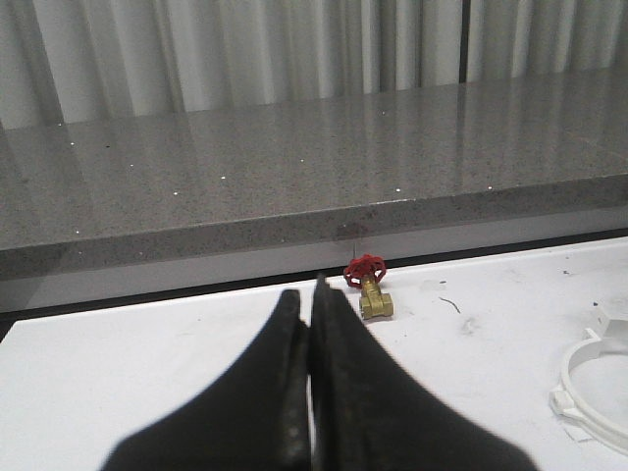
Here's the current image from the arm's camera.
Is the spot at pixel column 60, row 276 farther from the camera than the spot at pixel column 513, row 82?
no

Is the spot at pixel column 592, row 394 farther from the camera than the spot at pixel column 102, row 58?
no

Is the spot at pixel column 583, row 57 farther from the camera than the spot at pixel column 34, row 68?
yes

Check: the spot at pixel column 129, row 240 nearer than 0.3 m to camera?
no

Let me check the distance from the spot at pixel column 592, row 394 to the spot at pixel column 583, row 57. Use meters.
1.143

